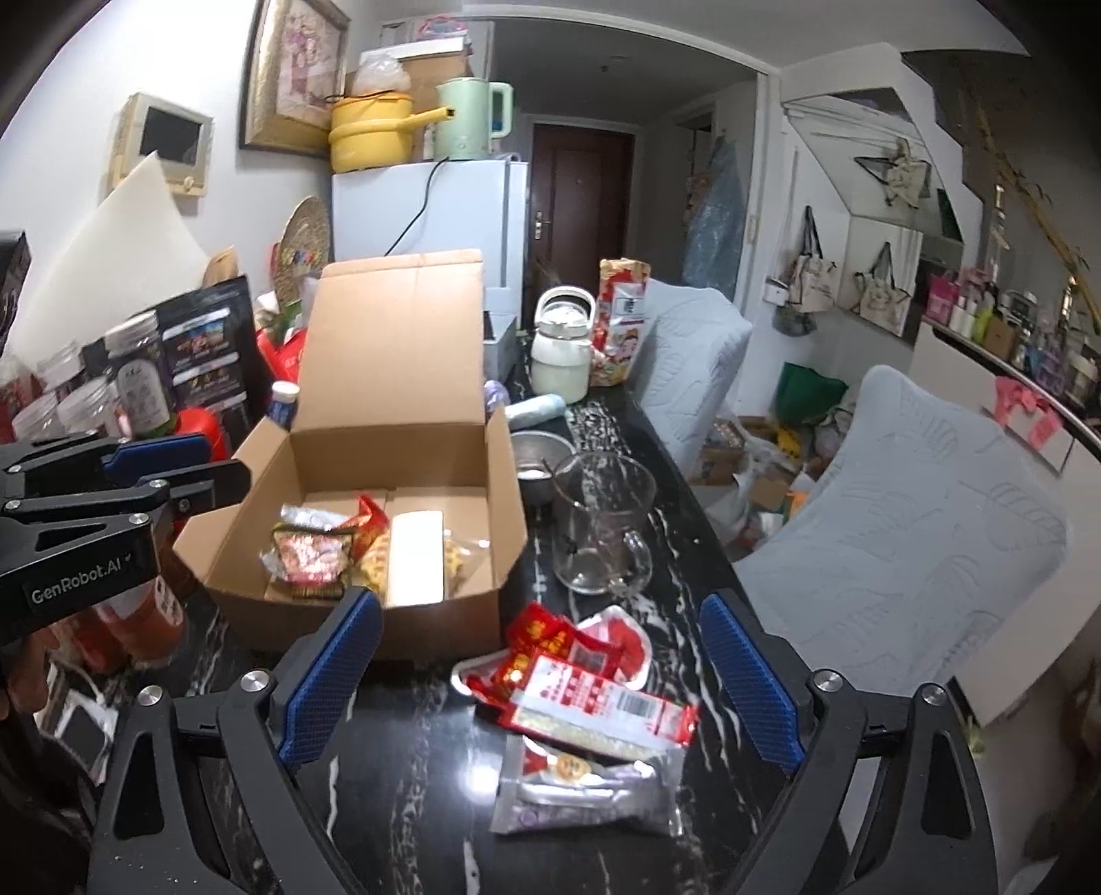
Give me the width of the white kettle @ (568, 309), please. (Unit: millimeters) Approximately 93 millimeters.
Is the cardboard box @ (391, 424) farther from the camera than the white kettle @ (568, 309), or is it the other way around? The white kettle sits farther back.
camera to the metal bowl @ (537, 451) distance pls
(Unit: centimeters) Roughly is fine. Roughly 52 centimeters from the viewpoint.
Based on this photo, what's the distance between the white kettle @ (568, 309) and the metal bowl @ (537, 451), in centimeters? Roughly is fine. Estimated: 27 centimeters.
